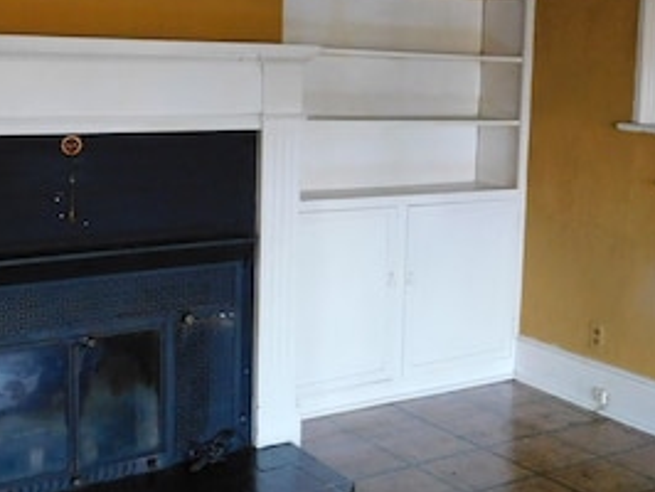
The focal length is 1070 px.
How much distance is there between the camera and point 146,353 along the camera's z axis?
3.53 meters

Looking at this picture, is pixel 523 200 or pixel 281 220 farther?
pixel 523 200

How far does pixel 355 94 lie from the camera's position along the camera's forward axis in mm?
4447

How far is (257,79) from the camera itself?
354cm

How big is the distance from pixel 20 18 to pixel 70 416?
3.89 feet

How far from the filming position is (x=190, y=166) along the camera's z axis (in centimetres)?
351

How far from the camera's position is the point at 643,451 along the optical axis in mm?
3953

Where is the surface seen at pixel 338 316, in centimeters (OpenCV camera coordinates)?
(5, 27, 430)

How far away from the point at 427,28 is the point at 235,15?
1243mm

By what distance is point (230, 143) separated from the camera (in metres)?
3.57

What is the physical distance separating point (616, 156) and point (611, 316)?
66cm

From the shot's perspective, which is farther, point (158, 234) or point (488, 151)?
point (488, 151)

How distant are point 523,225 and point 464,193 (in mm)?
375

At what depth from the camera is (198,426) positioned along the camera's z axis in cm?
365

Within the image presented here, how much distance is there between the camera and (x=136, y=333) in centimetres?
350

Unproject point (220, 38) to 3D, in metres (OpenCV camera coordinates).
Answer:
(-0.34, -0.68, 3.53)

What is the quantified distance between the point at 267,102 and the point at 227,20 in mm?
291

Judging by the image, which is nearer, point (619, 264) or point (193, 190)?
point (193, 190)

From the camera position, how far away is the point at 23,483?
11.1 feet

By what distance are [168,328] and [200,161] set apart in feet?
1.77

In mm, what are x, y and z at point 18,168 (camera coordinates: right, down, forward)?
(-868, -230, 3244)
